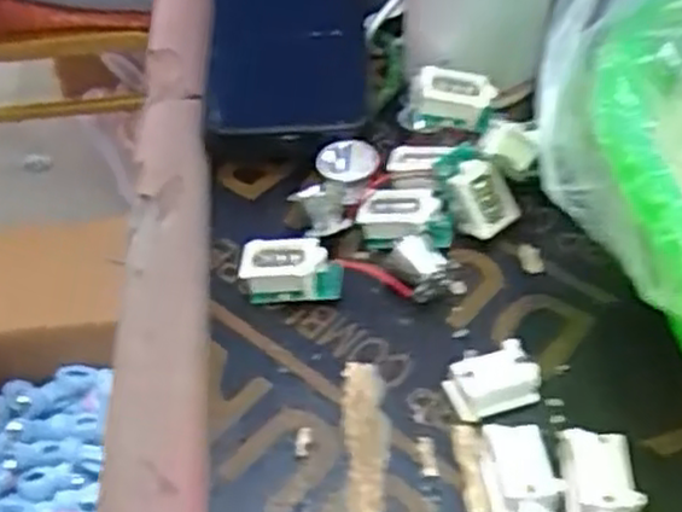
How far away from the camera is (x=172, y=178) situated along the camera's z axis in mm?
352

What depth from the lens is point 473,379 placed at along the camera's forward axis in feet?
0.926

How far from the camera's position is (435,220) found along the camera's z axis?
330mm

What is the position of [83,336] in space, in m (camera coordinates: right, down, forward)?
(-0.308, 0.096, 1.018)

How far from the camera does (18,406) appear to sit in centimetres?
99.0

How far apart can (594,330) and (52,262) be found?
1001 millimetres

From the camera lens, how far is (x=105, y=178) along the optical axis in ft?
4.337

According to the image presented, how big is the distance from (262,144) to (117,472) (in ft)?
0.516

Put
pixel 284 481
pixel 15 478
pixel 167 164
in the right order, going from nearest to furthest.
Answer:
pixel 284 481 → pixel 167 164 → pixel 15 478

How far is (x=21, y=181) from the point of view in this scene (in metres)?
1.403

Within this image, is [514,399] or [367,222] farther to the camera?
[367,222]

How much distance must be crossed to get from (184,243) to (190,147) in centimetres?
5.3

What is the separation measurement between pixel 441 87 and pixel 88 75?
3.824ft

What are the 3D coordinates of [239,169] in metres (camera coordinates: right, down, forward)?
(-0.044, -0.037, 0.369)

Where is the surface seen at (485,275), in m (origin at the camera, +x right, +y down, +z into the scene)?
(0.056, 0.008, 0.334)

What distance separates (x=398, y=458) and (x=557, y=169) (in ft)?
0.340

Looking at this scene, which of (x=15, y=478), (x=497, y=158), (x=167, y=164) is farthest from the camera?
(x=15, y=478)

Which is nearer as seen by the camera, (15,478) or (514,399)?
(514,399)

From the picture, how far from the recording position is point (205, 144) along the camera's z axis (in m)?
0.372

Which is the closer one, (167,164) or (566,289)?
(566,289)

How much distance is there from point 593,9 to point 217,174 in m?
0.172

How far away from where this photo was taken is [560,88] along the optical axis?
0.268m

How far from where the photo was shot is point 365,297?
327 mm
